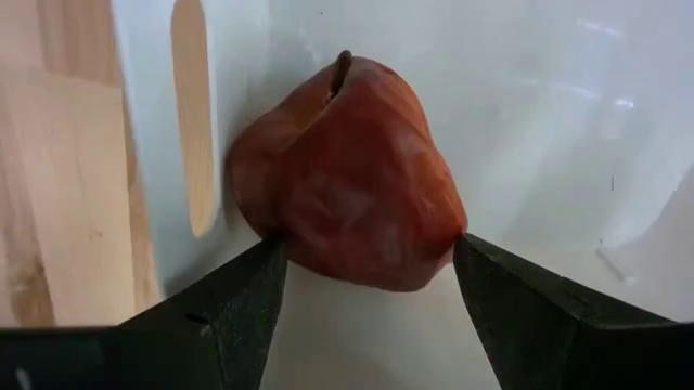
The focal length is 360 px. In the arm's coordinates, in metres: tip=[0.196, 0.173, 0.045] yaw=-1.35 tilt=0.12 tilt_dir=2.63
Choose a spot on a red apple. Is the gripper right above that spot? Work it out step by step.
Red apple: at (352, 179)
Where the gripper would land: (379, 250)
Gap right in the image ~ -0.008 m
Gap up in the image ~ 0.022 m
Image right, in the arm's axes = (cos(yaw), sin(yaw)) = (cos(-1.35), sin(-1.35)) = (0.219, -0.976)
Image up, in the arm's axes = (-sin(yaw), cos(yaw)) = (0.976, 0.219)
Move = gap right * image right + gap up * image up = -0.008 * (0.219, -0.976) + 0.022 * (0.976, 0.219) = (0.020, 0.013) m
Goal = tip + move = (0.196, 0.173) + (0.020, 0.013) = (0.216, 0.186) m
Length of the move = sqrt(0.020**2 + 0.013**2) = 0.024 m
Lined up (within 0.02 m)? 0.024 >= 0.02, so no
